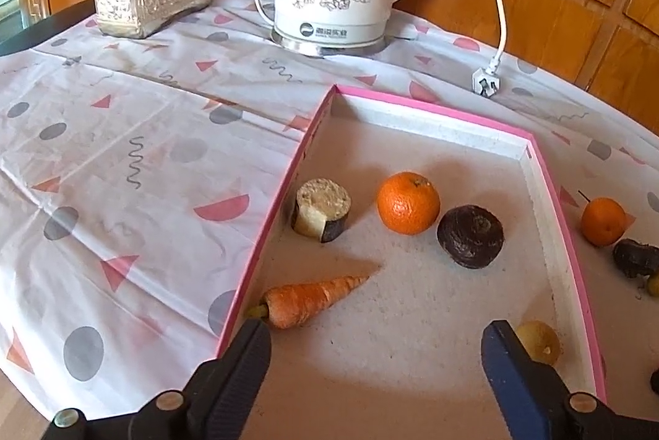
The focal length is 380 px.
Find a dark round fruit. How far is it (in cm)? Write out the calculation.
Position in the image: (469, 232)
Opposite edges: (447, 211), (494, 258)
Size in pixels = √((494 - 447)² + (258 - 211)²) = 66 px
True size ≈ 4.1 cm
Distance = focal length · true size / size in pixels = 380 · 4.1 / 66 = 23.6 cm
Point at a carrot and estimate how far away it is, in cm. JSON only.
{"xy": [290, 305], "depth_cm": 17.5}
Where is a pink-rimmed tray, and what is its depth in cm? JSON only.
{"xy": [376, 411], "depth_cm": 16.7}
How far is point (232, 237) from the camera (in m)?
0.223
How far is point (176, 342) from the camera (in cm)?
17.0
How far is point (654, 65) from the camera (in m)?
0.402
